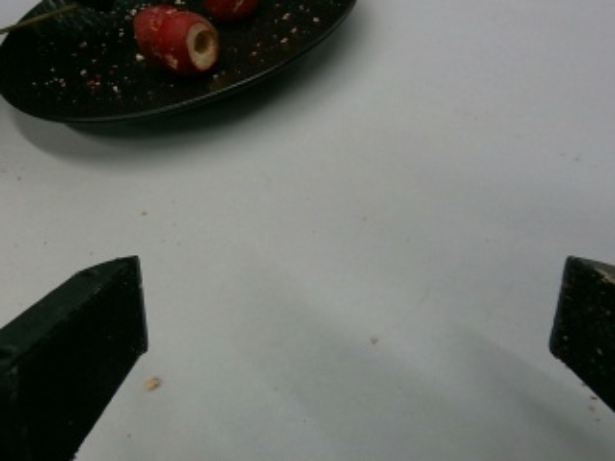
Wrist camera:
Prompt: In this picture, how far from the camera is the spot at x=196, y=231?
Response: 0.163 metres

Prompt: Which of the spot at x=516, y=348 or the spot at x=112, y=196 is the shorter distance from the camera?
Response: The spot at x=516, y=348

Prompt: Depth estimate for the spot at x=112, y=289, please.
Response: 0.077 metres

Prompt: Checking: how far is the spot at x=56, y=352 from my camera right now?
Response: 0.062 metres

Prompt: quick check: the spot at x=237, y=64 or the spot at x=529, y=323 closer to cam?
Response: The spot at x=529, y=323

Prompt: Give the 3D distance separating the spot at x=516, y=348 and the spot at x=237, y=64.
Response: 0.175 metres

